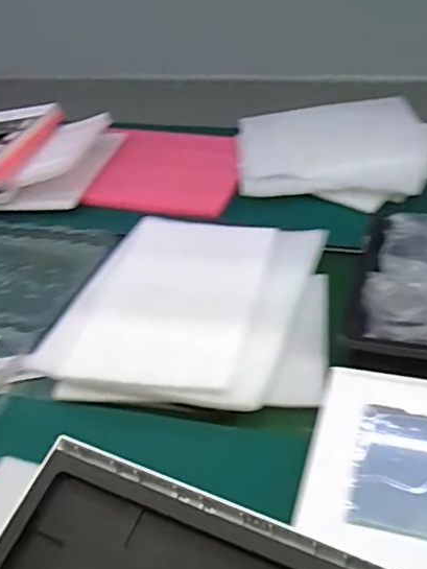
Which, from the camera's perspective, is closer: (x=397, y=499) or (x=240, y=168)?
(x=397, y=499)

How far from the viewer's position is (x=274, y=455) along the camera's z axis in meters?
0.656

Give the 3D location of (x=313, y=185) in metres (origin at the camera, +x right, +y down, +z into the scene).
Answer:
(0.187, -0.181, 1.070)

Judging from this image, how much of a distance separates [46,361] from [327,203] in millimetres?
557

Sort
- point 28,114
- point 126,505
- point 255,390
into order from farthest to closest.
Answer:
point 28,114
point 255,390
point 126,505

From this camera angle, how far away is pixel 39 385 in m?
0.820

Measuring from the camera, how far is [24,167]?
3.703 feet

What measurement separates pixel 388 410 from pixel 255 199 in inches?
20.71

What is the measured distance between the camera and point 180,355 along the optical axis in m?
0.741

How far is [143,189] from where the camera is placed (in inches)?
44.51

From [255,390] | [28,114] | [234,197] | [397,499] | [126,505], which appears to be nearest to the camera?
[126,505]

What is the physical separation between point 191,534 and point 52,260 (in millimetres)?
753

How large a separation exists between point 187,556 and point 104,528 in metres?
0.058

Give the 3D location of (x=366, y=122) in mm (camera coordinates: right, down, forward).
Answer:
(301, -313, 1131)

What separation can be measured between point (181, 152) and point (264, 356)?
61.2 cm

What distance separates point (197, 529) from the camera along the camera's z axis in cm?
36.2

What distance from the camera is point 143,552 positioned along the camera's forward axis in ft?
1.181

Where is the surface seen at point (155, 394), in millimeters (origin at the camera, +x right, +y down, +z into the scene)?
(-70, 136, 718)

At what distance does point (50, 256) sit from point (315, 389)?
56.6cm

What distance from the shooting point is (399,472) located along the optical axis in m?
0.588

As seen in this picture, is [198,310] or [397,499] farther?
[198,310]

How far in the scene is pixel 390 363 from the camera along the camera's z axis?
69.3 cm

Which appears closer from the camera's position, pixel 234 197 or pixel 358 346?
pixel 358 346
